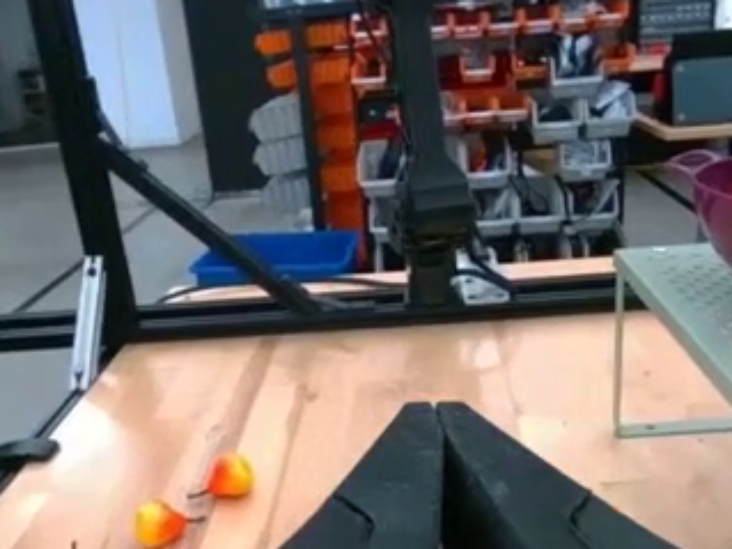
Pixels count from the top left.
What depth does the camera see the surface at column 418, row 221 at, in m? roughly 0.78 meters
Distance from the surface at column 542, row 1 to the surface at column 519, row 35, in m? roughly 0.13 meters
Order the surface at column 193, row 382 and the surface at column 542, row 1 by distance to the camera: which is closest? the surface at column 193, row 382
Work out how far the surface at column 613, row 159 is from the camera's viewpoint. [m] roughly 2.51 meters
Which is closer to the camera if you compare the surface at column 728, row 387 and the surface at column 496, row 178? the surface at column 728, row 387
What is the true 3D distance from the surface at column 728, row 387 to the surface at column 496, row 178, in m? roughly 2.25 meters
